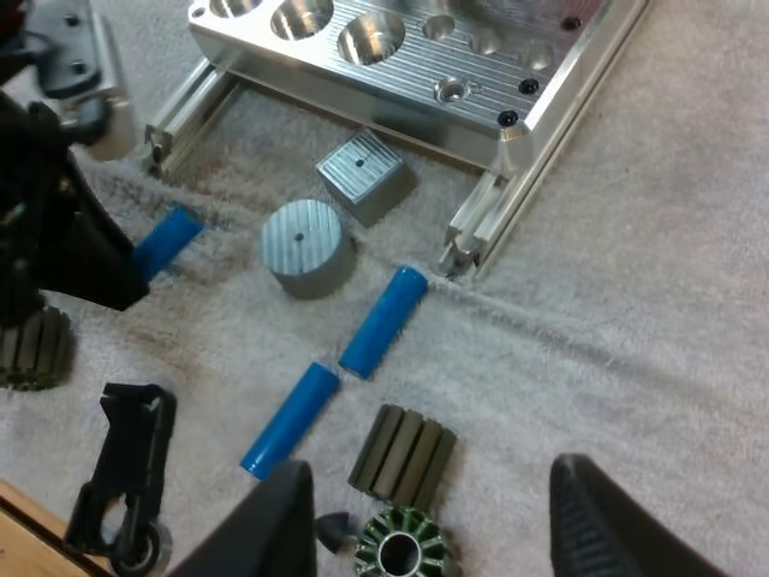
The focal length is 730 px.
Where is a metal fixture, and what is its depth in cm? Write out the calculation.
Position in the image: (401, 543)
Endpoints: (358, 542), (447, 542)
Apparent size = 447 - 358 = 89 px
True size ~ 3.8 cm
Distance from the camera = focal length * true size / apparent size = 730 * 3.8 / 89 = 31.2 cm
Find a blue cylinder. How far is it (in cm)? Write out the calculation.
Position in the image: (281, 435)
Endpoints: (253, 474), (328, 371)
Apparent size = sqrt((328 - 253)**2 + (474 - 371)**2) = 127 px
True size ~ 6.3 cm
Distance from the camera = focal length * true size / apparent size = 730 * 6.3 / 127 = 36.2 cm
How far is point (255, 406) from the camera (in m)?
0.398
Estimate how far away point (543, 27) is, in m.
0.395
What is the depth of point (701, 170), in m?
0.400
